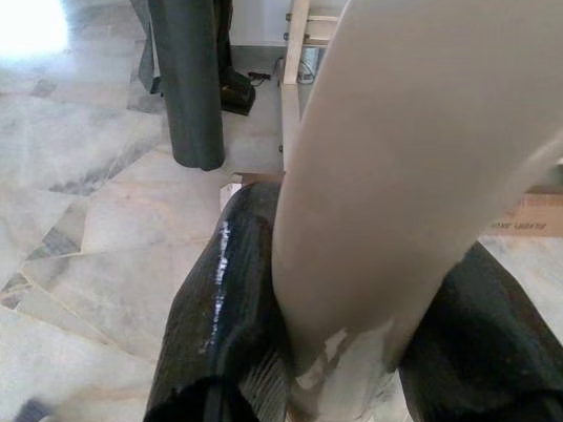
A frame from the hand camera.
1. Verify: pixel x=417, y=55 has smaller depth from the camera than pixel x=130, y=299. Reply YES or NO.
YES
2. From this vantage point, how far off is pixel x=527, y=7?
The photo places pixel x=527, y=7 at a depth of 0.065 m.
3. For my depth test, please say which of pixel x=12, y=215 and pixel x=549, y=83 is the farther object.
Of pixel x=12, y=215 and pixel x=549, y=83, the more remote from the camera is pixel x=12, y=215.
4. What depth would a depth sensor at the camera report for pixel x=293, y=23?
In camera coordinates, pixel x=293, y=23 has a depth of 0.999 m.
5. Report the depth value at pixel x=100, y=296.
From the viewpoint of this photo, pixel x=100, y=296 is 0.838 m away.
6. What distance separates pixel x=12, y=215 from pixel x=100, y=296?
The distance separating pixel x=12, y=215 and pixel x=100, y=296 is roughly 0.308 m.
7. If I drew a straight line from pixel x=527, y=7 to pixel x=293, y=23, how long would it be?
Pixel x=527, y=7 and pixel x=293, y=23 sit about 1.021 m from each other.
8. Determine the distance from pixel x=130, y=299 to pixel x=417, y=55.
From pixel x=130, y=299 to pixel x=417, y=55 it is 0.855 m.
